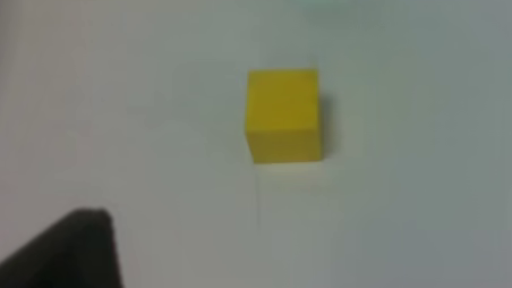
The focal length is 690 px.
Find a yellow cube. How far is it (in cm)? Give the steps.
Pixel: (282, 101)
Endpoints: (279, 70), (284, 162)
Size in the image = √((284 - 279)² + (162 - 70)²) = 92 px
Actual size ≈ 5.2 cm
Depth = focal length × actual size / size in the image = 690 × 5.2 / 92 = 39.0 cm
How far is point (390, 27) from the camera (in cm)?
45.2
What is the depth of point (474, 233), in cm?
36.4
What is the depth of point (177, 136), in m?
0.402
